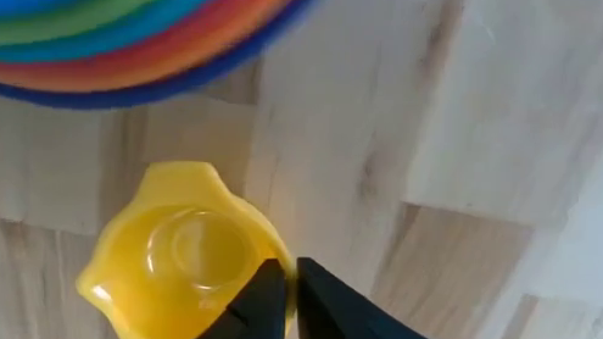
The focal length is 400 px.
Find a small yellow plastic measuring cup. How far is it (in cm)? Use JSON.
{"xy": [186, 244], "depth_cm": 12.0}
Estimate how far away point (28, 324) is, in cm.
14.4
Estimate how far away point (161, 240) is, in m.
0.12
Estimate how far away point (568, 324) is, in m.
0.12
